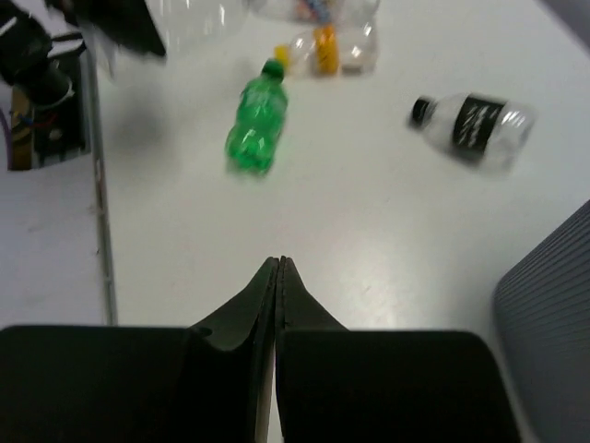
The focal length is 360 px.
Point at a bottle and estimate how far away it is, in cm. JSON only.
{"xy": [251, 145], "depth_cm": 43.5}
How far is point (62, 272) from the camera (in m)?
0.431
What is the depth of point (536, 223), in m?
0.407
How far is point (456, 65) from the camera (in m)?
0.515
